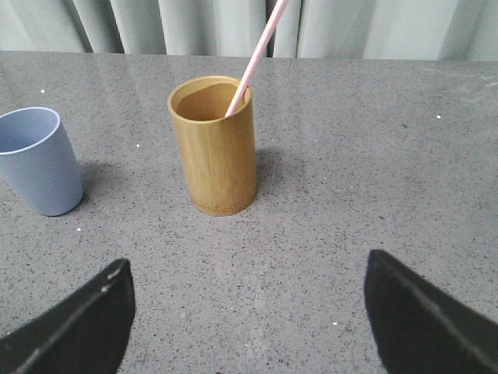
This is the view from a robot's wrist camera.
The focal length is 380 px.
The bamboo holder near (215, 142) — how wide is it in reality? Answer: 3 in
